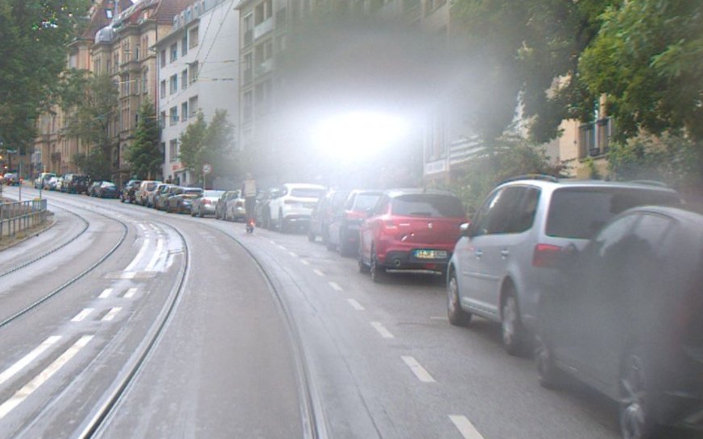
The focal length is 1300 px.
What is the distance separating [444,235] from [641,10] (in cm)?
577

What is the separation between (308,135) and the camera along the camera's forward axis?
210 ft

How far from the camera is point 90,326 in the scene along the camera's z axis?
46.4 feet

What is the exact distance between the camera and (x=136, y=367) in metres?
10.9

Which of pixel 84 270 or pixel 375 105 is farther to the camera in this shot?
pixel 375 105

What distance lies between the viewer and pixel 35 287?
1969 cm

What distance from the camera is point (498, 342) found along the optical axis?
530 inches

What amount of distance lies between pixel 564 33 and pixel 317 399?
1396 centimetres

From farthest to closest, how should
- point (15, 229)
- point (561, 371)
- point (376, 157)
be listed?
point (376, 157), point (15, 229), point (561, 371)

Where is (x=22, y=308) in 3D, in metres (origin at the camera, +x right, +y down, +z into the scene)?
(-4.17, 1.08, 16.24)

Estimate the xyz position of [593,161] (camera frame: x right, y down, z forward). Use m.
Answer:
(5.16, -1.21, 28.36)

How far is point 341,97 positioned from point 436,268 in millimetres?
44538

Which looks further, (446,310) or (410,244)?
(410,244)

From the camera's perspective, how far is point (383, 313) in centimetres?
1587

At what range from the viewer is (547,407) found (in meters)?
9.49

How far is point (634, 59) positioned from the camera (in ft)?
57.2

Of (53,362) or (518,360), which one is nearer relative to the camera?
(53,362)

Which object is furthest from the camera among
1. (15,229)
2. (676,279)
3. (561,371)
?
(15,229)

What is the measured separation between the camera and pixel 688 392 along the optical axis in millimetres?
7403

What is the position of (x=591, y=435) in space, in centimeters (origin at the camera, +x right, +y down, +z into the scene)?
(151, 130, 844)

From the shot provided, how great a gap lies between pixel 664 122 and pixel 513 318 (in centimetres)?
1322

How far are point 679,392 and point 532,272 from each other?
4831mm

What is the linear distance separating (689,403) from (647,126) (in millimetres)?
18036
